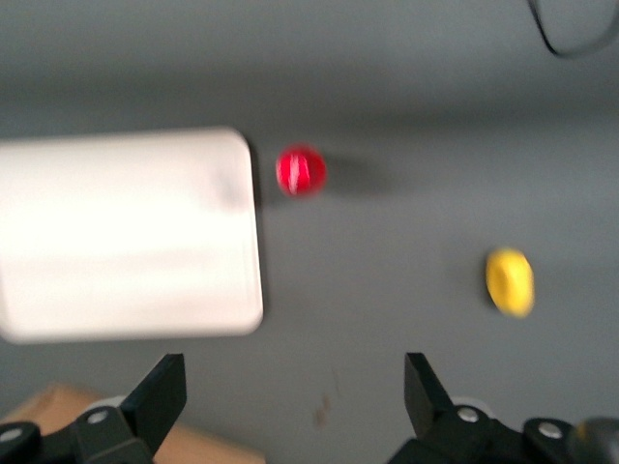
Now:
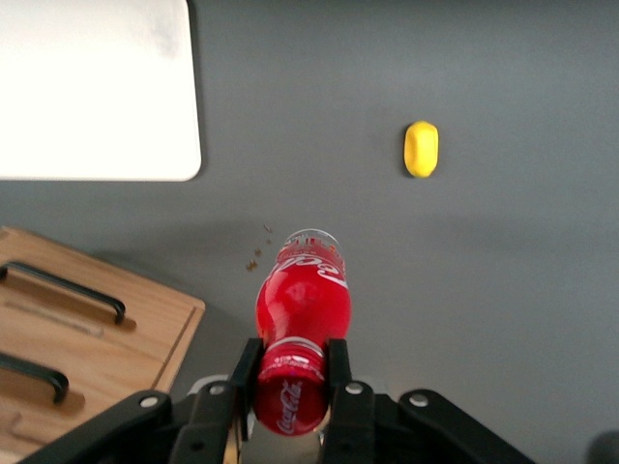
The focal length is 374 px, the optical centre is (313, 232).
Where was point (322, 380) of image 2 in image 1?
moved
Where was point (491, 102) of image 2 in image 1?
[583, 225]
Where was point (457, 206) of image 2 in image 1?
[555, 339]
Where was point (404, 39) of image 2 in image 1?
[479, 168]
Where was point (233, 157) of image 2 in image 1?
[297, 300]
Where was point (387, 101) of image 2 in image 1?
[465, 232]
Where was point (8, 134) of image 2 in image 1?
[62, 290]
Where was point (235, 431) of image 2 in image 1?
on the gripper
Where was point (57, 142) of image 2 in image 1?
[110, 295]
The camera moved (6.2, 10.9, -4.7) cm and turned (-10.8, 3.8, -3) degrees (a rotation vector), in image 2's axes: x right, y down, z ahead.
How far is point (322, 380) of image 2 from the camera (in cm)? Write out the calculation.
Match in image 1: it moved, so can't triangulate
Depth by eye ≈ 12.5 cm
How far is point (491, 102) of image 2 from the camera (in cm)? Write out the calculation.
Match in image 1: (583, 225)
Lens distortion: small
With the camera's turn undone = (583, 225) rotated by (10.8, -3.8, 3) degrees = (553, 169)
Parallax in y = 169 - 102 = 67 px
Pixels from centre = 169 - 232 = -63 px
Depth = (focal length × move down - pixels from centre × move ahead) / parallax = (374 × 10.9 - (-63) × (-4.7)) / 67 = (4076.6 - 296.1) / 67 = 3780.5 / 67 = 56.4 cm
